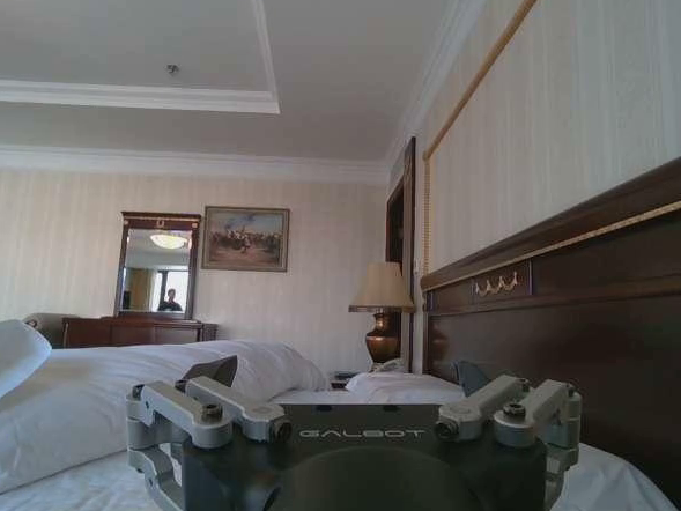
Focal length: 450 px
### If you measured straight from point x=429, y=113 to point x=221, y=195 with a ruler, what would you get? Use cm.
221.9

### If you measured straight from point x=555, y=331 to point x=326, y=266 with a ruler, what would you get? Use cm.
313.3

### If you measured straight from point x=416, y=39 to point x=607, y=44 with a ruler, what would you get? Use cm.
164.8

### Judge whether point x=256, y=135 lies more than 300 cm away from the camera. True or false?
True.

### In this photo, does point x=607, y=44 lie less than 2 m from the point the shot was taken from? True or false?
True.

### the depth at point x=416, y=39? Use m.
2.541

